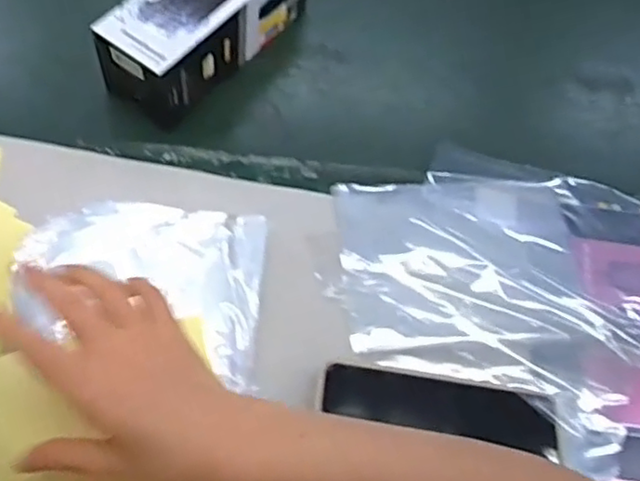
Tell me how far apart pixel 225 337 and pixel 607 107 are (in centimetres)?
41.9

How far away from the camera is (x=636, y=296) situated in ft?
1.683

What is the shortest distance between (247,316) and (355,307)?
0.292 ft

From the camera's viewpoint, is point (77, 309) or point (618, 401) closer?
point (77, 309)

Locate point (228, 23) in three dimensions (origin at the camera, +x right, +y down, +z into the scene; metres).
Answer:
(-0.077, -0.180, 0.526)

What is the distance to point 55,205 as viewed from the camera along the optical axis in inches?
19.31

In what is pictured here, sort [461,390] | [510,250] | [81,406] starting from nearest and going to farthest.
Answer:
[81,406], [461,390], [510,250]

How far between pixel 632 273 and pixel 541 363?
11.7 centimetres

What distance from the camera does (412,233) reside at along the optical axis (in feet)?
1.666

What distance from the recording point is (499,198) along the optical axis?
0.537 m

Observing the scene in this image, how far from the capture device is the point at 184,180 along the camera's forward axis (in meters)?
0.507

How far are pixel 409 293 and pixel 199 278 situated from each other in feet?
0.508

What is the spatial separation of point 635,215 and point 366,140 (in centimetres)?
22.7

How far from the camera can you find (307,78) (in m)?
0.595

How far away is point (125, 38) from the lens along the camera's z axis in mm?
486

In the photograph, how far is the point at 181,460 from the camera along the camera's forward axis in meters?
0.316

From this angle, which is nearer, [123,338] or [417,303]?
[123,338]

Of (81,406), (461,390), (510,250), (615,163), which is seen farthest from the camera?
(615,163)

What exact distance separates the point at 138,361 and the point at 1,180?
9.79 inches

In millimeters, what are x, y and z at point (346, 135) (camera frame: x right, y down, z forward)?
(22, -92, 561)

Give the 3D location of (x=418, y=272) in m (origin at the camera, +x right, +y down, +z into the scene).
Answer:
(0.071, 0.023, 0.481)

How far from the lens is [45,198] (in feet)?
1.611

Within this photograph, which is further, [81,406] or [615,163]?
[615,163]
